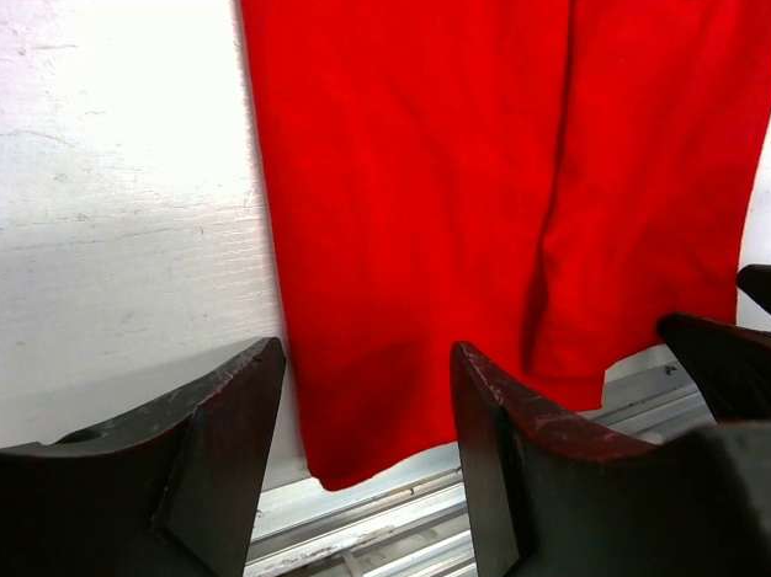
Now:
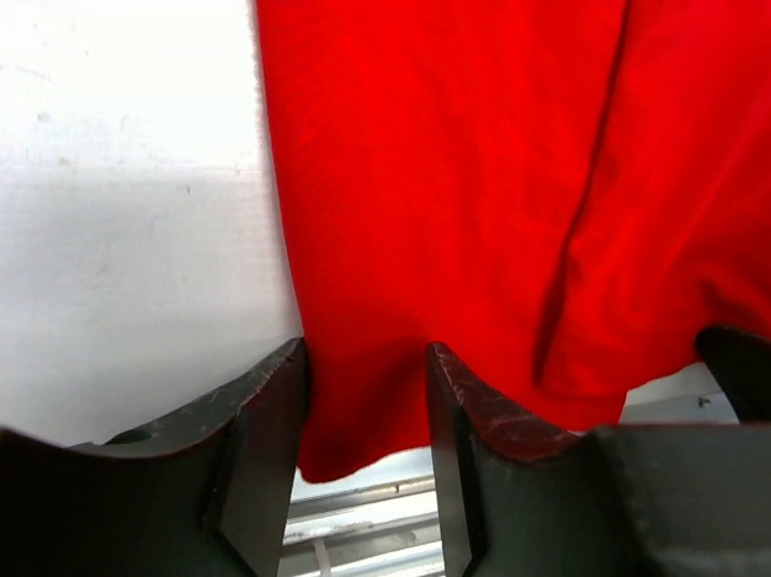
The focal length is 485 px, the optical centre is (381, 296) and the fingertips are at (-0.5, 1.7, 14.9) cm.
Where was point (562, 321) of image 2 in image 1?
[546, 311]
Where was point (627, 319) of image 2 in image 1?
[599, 305]
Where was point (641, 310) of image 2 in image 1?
[609, 297]
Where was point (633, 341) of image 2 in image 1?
[606, 325]
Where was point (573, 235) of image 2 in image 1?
[545, 233]
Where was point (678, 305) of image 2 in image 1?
[638, 286]
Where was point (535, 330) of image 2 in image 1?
[520, 321]
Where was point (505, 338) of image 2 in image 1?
[495, 331]
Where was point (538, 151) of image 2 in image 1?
[508, 161]
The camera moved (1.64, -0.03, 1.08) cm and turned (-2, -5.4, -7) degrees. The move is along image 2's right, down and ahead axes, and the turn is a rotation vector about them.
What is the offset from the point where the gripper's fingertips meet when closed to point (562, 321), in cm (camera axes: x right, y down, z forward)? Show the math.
Same point in image 1: (546, 311)
Lens distortion: small
Without the rotation = (546, 311) rotated by (2, 5.4, 7) degrees = (596, 318)
Shift in x = 596 - 562 = 34 px
Pixels from centre = 596 - 381 = 215 px
Depth = (focal length * move right - pixels from centre * move ahead) / shift = (485 * 1.64 - 215 * 1.08) / 34 = (795.4 - 232.2) / 34 = 563.2 / 34 = 16.6 cm
Right of the camera = (x - centre x) * depth / focal length = (562 - 381) * 16.6 / 485 = 6.2 cm
Down from the camera = (y - centre y) * depth / focal length = (321 - 296) * 16.6 / 485 = 0.9 cm
Offset = (right, down, depth) - fingertips = (6.2, 0.9, 16.6) - (-0.5, 1.7, 14.9) = (6.7, -0.8, 1.7) cm
Between the fingers? no
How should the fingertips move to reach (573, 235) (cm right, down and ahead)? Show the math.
Same point in image 1: (545, 233)
Lens distortion: small
Without the rotation = (545, 233) rotated by (2, 5.4, 7) degrees = (606, 237)
Shift in x = 606 - 573 = 33 px
Pixels from centre = 606 - 381 = 225 px
Depth = (focal length * move right - pixels from centre * move ahead) / shift = (485 * 1.64 - 225 * 1.08) / 33 = (795.4 - 243) / 33 = 552.4 / 33 = 16.7 cm
Right of the camera = (x - centre x) * depth / focal length = (573 - 381) * 16.7 / 485 = 6.6 cm
Down from the camera = (y - centre y) * depth / focal length = (235 - 296) * 16.7 / 485 = -2.1 cm
Offset = (right, down, depth) - fingertips = (6.6, -2.1, 16.7) - (-0.5, 1.7, 14.9) = (7.1, -3.8, 1.8) cm
Between the fingers? no
